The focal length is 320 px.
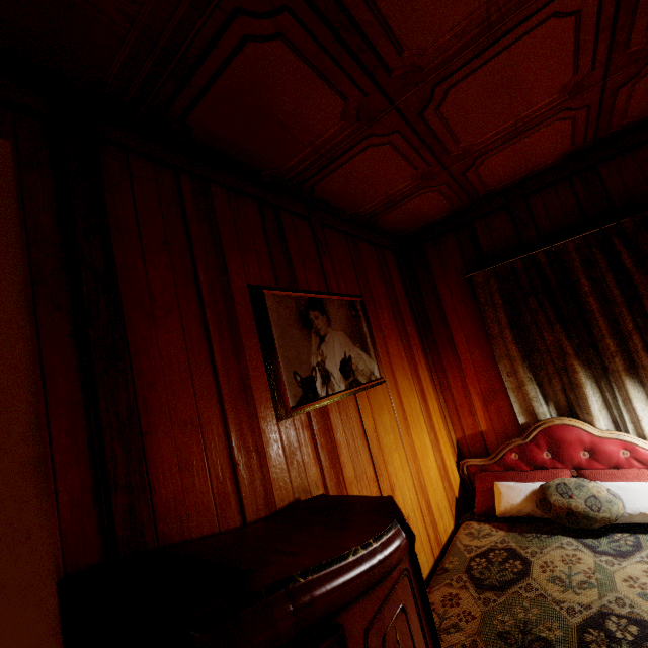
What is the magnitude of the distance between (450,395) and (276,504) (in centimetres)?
219

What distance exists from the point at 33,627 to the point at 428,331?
123 inches

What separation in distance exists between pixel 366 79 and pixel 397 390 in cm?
186

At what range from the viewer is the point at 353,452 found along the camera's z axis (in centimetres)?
178

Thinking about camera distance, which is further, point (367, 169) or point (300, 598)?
point (367, 169)

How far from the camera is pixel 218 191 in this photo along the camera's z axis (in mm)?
1545

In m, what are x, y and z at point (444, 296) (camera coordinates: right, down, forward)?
(1.13, -0.26, 3.03)

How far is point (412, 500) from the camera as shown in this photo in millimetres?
2102

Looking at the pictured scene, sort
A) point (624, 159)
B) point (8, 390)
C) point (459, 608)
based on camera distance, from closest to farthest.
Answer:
point (8, 390) < point (459, 608) < point (624, 159)

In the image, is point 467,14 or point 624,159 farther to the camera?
point 624,159

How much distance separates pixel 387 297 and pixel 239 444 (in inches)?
72.3

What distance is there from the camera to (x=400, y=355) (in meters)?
2.59

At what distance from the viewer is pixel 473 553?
2.03 metres

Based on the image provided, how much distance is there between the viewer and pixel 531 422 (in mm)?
2545

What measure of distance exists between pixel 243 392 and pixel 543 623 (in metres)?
1.66

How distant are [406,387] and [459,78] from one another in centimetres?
191

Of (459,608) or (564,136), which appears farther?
(564,136)

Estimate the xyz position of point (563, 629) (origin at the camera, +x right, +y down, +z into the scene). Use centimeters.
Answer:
(101, 129, 137)

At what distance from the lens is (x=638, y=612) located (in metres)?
1.37

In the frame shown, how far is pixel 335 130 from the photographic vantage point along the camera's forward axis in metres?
1.57

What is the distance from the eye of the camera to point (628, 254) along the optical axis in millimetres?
2186

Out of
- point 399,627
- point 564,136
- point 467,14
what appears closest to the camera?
point 399,627

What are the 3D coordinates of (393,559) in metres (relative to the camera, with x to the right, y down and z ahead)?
(0.20, 0.67, 0.92)
